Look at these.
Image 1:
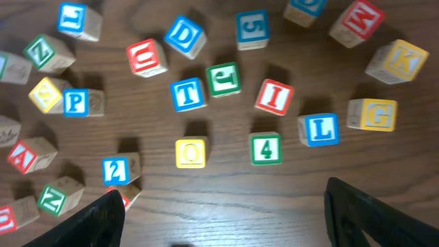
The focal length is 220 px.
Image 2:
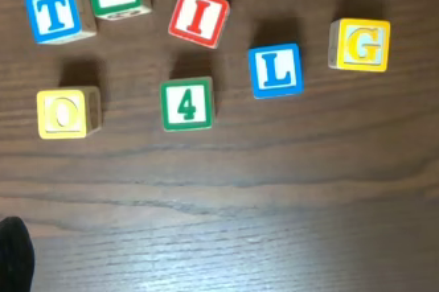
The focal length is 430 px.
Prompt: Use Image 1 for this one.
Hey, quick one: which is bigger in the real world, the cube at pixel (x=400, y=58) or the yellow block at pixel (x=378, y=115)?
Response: The cube

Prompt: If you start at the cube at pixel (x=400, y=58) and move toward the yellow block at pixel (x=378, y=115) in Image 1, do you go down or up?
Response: Down

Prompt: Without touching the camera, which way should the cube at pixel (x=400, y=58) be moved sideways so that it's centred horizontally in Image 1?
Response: Left

